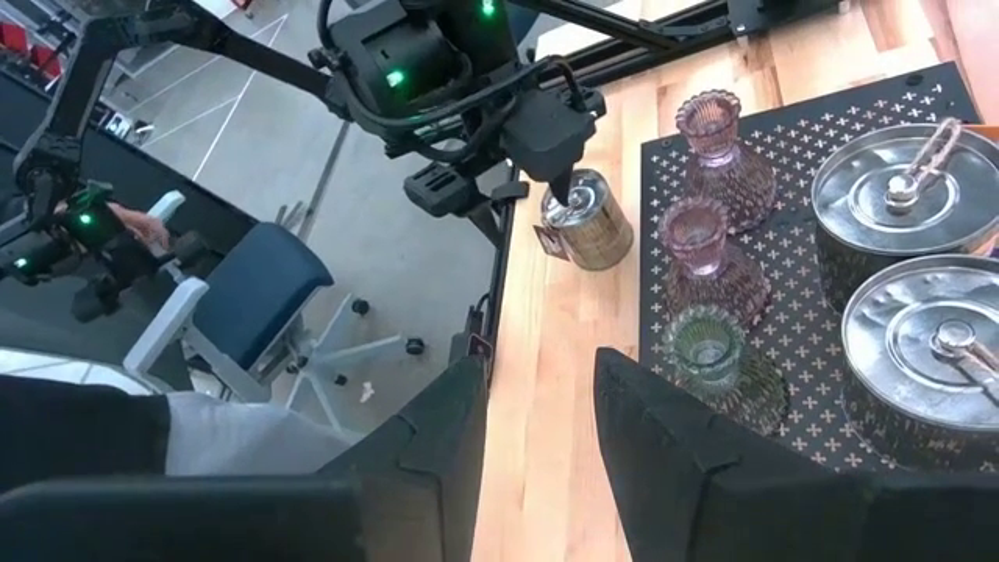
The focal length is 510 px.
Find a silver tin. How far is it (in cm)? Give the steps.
Position in the image: (590, 225)
Endpoints: (562, 241), (615, 202)
Apparent size = √((615 − 562)² + (241 − 202)²) = 66 px
True size ≈ 6.7 cm
Depth = focal length × true size ÷ apparent size = 510 × 6.7 ÷ 66 = 51.8 cm
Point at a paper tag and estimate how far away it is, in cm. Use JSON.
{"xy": [550, 239], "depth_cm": 56.6}
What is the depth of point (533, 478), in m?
0.499
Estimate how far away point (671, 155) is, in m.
0.429
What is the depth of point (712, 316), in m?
0.260
